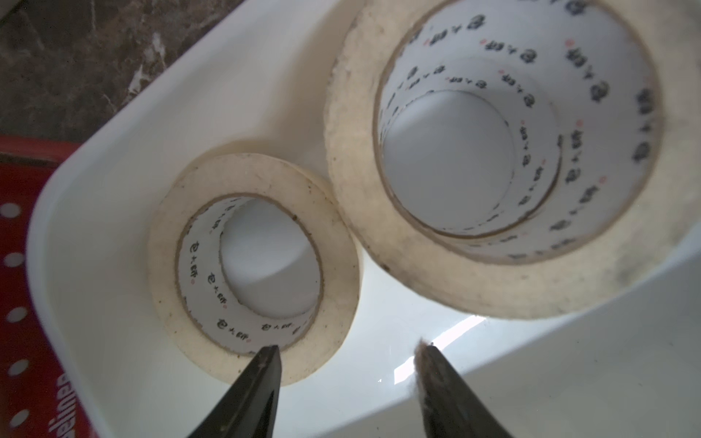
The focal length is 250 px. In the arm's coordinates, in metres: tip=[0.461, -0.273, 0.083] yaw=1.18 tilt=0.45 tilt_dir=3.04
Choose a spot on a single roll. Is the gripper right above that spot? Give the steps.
Single roll: at (340, 273)
Going straight down, the gripper lands at: (355, 324)
Offset right in the picture ≈ -0.007 m
Offset up in the picture ≈ 0.024 m
Picture right, in the arm's axes = (cos(yaw), sin(yaw)) = (cos(1.18), sin(1.18)) = (0.381, 0.925)
Picture up, in the arm's axes = (-sin(yaw), cos(yaw)) = (-0.925, 0.381)
Move = offset right × picture right + offset up × picture up = -0.007 × (0.381, 0.925) + 0.024 × (-0.925, 0.381) = (-0.025, 0.003) m
Target = tip + move = (0.461, -0.273) + (-0.025, 0.003) = (0.436, -0.270) m
Length of the move = √((-0.025)² + 0.003²) = 0.025 m
Lined up (within 0.02 m)? 0.025 ≥ 0.02, so no
